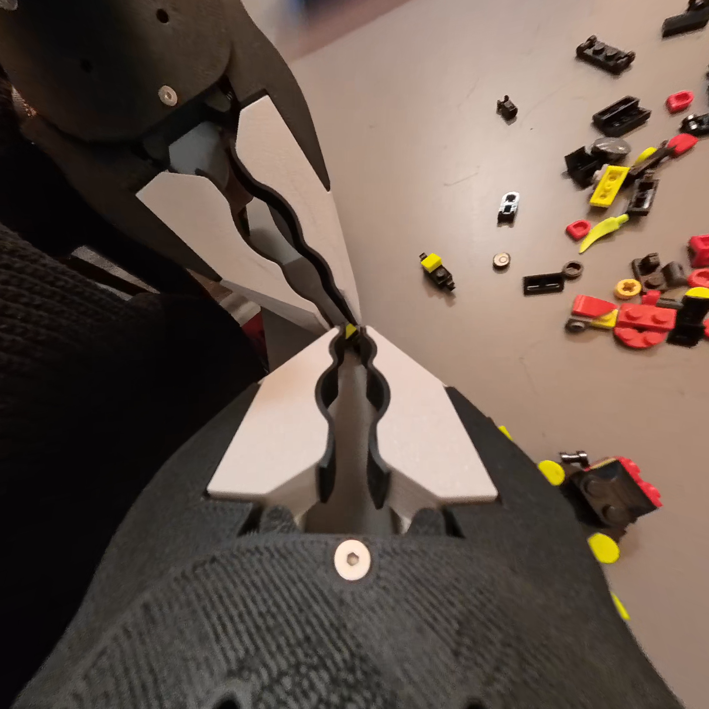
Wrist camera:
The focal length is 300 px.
> Compute the norm of the vector from the surface at (106, 597) to the surface at (45, 283). Answer in a sentence.
The surface at (106, 597) and the surface at (45, 283) sit about 0.126 metres from each other.
> What's the distance between the surface at (6, 243) and the surface at (65, 304)? Answer in a sentence.
The straight-line distance between the surface at (6, 243) and the surface at (65, 304) is 0.026 metres.
> Which is more close to camera, the surface at (340, 124) or the surface at (354, 439)? Answer in a sentence.
In the depth comparison of the surface at (340, 124) and the surface at (354, 439), the closer one is the surface at (354, 439).
> Quick sanity check: the surface at (65, 304) more than 0.3 metres out from the camera? Write 1 for yes and 0 for no.
0
> how far between the surface at (340, 124) and the surface at (354, 439)
Answer in a sentence.
The distance from the surface at (340, 124) to the surface at (354, 439) is 0.228 metres.
> Range to the surface at (6, 243)? Answer in a sentence.
The camera sees the surface at (6, 243) at a depth of 0.111 metres.
